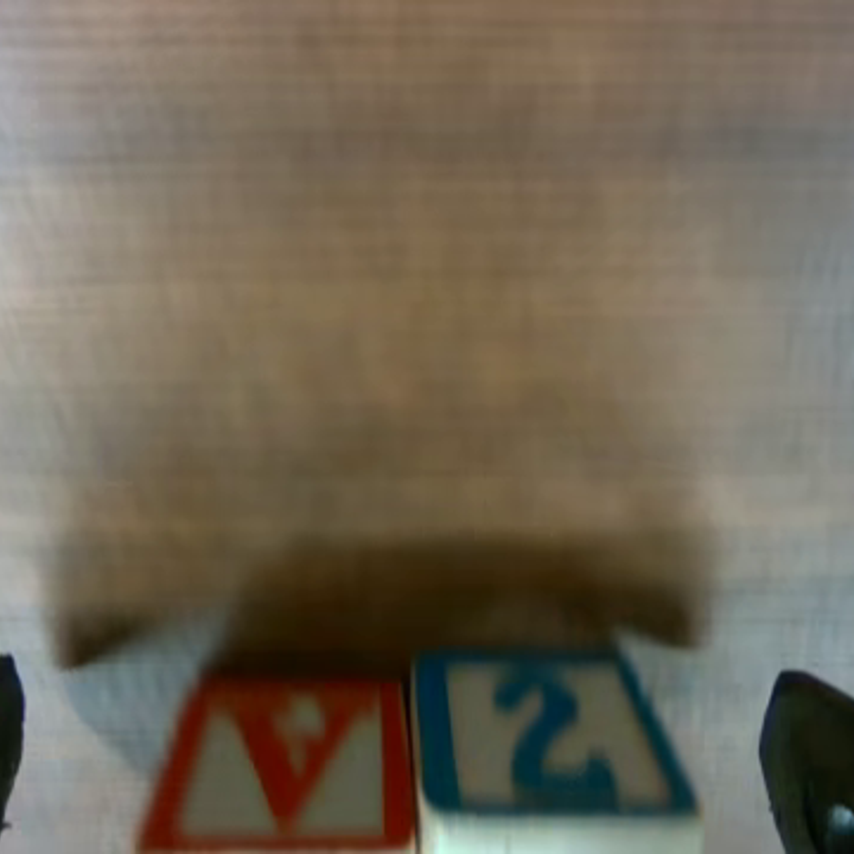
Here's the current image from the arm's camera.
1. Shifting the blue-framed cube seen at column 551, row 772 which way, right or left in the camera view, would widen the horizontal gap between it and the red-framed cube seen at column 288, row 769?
right
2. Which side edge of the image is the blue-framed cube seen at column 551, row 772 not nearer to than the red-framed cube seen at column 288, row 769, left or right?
left
